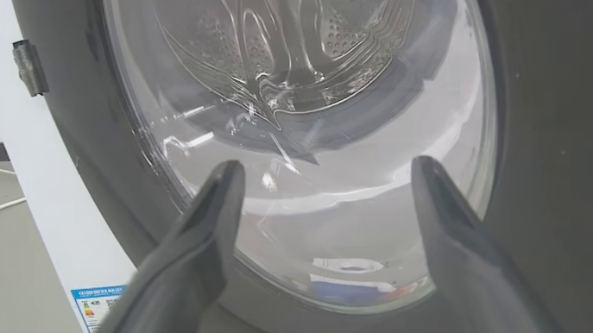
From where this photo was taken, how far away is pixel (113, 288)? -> The camera is 0.571 metres from pixel (113, 288).
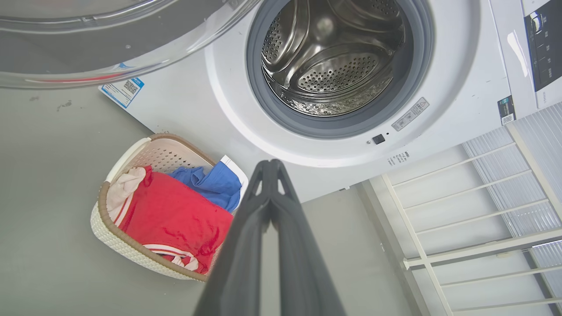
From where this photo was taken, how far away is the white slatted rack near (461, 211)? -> The camera is 1.409 metres from the white slatted rack near (461, 211).
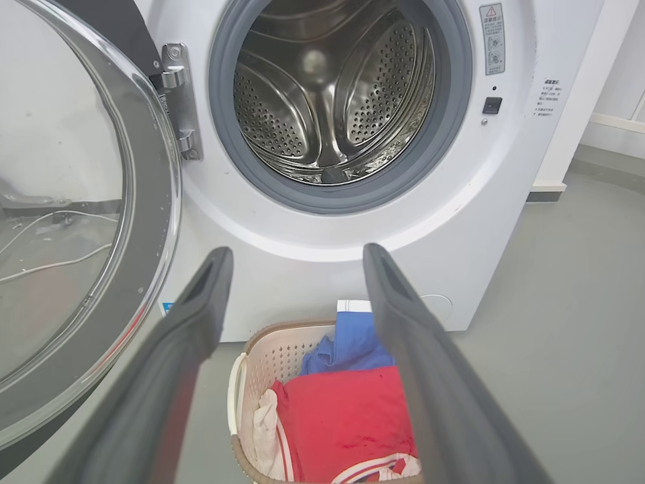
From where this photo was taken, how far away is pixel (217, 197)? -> The camera is 0.480 metres from pixel (217, 197).
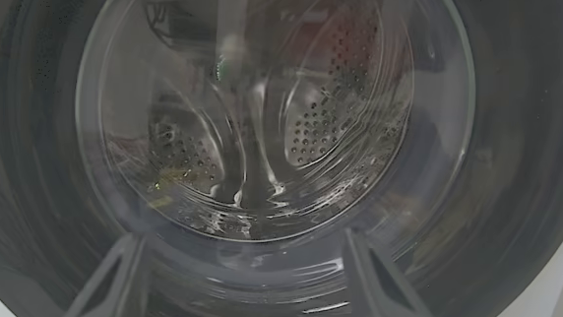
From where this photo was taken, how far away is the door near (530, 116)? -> The camera is 0.362 metres from the door near (530, 116).
